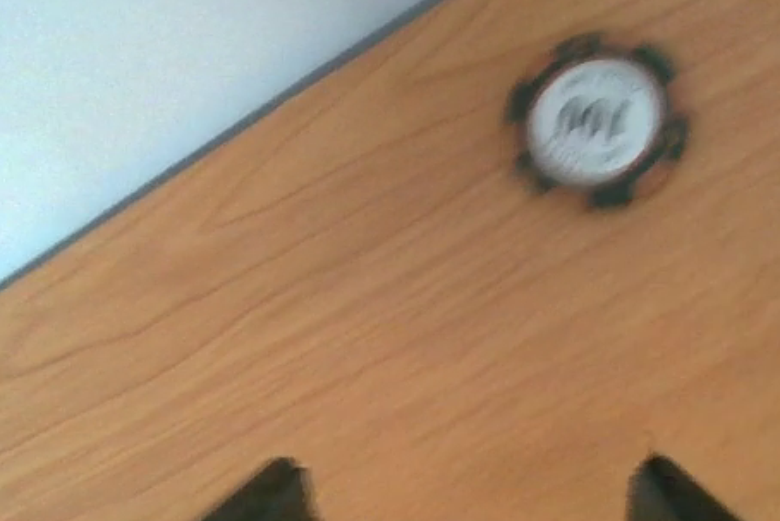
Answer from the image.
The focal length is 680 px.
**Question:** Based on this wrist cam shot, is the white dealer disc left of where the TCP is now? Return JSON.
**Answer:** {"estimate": false}

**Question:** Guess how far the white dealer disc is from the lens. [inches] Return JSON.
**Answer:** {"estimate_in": 5.6}

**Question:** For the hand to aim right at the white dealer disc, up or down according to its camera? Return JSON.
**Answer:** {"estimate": "up"}

